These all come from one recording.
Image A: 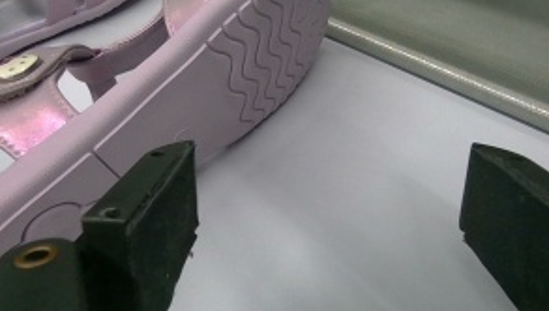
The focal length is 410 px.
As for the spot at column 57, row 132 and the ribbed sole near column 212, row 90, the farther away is the ribbed sole near column 212, row 90.
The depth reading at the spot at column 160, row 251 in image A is 3 in.
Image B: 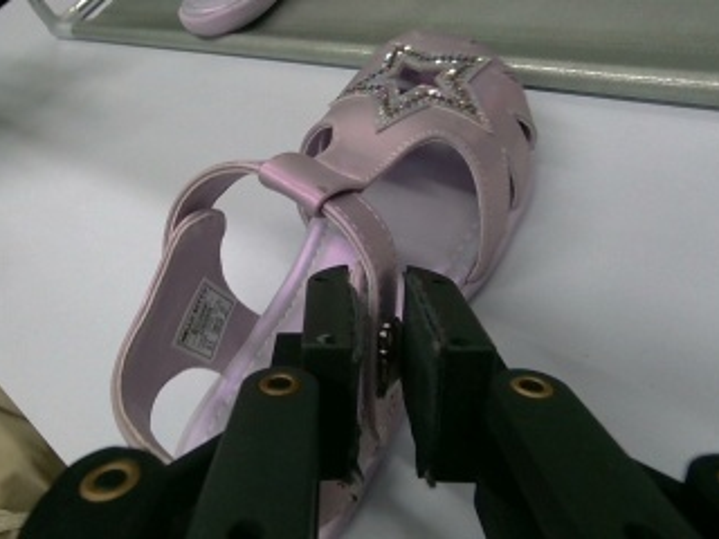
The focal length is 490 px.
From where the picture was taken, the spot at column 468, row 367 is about 3 in away.
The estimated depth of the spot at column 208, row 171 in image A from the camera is 7 in.
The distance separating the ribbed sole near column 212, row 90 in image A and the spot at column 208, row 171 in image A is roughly 2 in.
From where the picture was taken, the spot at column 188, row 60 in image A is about 5 in away.
